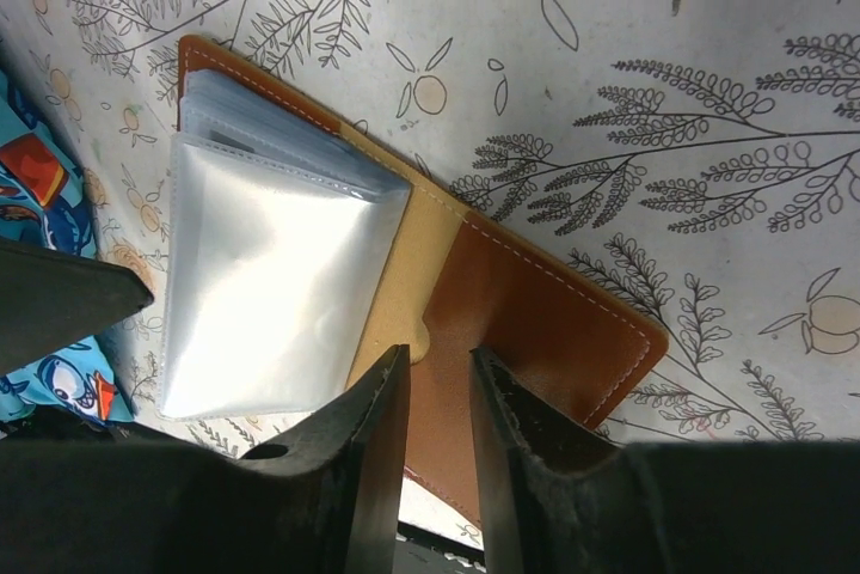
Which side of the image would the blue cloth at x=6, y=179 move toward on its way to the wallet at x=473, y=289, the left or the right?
Right

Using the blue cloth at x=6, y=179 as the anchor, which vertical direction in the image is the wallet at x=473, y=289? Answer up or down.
Down

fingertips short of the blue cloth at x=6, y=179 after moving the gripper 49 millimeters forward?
Yes

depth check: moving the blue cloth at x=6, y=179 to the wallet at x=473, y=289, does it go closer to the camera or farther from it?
Closer

